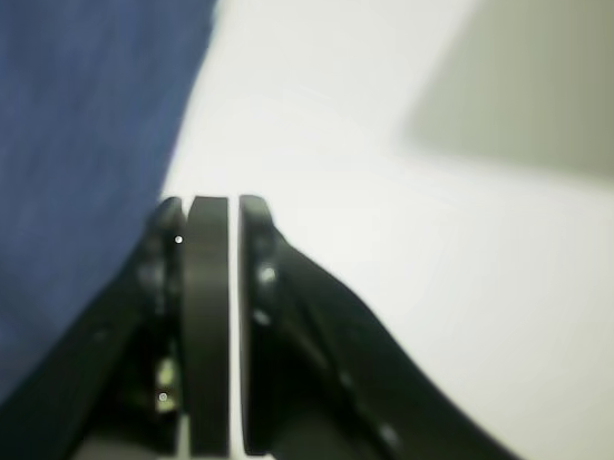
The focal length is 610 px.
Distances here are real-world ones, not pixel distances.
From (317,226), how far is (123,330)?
12.0 centimetres

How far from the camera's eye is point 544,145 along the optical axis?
9.54 inches

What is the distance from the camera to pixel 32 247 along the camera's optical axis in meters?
0.161

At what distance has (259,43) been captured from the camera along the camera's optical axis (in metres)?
0.209

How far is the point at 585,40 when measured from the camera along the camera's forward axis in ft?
0.881

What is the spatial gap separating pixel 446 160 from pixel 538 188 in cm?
3.9

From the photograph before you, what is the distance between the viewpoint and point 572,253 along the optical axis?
0.759 ft

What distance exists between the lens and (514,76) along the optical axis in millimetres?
248

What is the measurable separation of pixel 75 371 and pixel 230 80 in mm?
144

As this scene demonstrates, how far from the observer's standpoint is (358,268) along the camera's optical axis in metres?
0.197

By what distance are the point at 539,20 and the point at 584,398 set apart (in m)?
0.151

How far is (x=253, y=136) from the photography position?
198mm

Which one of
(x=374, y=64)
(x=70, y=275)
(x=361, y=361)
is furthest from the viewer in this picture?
(x=374, y=64)

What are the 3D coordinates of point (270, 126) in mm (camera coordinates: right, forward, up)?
(-12, 201, 33)

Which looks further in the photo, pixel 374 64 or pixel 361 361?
pixel 374 64

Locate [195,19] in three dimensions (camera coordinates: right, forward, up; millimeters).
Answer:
(-37, 202, 68)

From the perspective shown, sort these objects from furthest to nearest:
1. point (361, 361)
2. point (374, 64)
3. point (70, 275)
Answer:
point (374, 64) → point (70, 275) → point (361, 361)

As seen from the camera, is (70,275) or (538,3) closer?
(70,275)

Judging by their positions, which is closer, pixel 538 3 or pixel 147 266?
pixel 147 266

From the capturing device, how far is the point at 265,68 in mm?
207

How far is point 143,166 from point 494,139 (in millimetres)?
130

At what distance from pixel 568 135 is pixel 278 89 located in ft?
0.393

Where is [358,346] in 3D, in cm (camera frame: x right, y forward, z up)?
(0.6, 7.6, -1.5)
